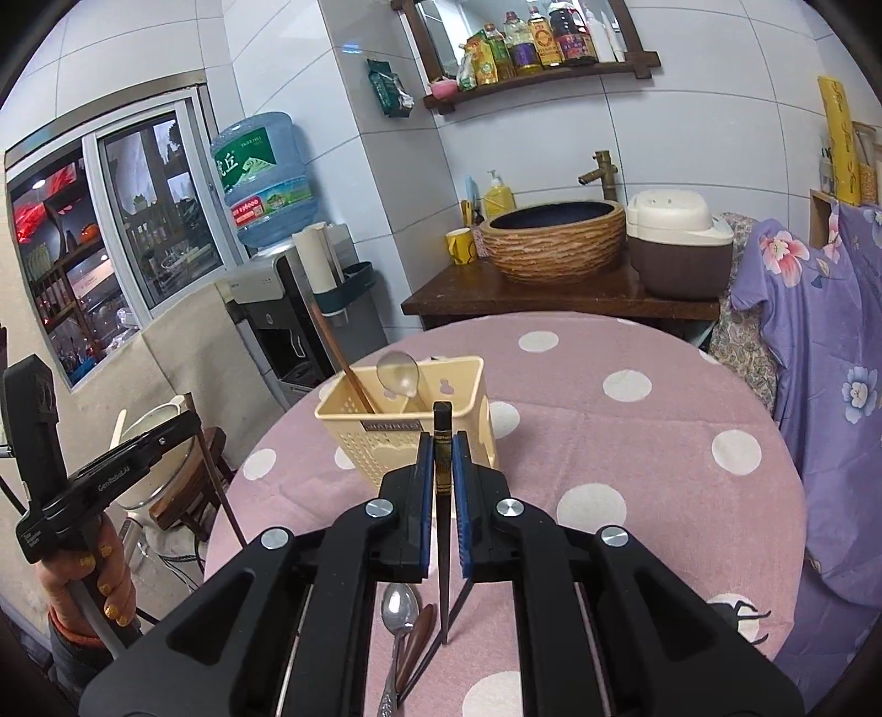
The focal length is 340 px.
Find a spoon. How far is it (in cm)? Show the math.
Pixel: (396, 369)
Edge pixels: (383, 386), (419, 378)
Apparent span = sqrt((419 - 383)**2 + (386 - 378)**2) = 37 px
True span ~ 3.3 cm
Distance = focal length * true span / apparent span = 340 * 3.3 / 37 = 30.3 cm
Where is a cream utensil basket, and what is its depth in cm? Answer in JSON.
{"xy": [378, 442], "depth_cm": 27.5}
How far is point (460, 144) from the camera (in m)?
1.00
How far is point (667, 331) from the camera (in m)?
0.61
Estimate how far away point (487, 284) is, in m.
0.85
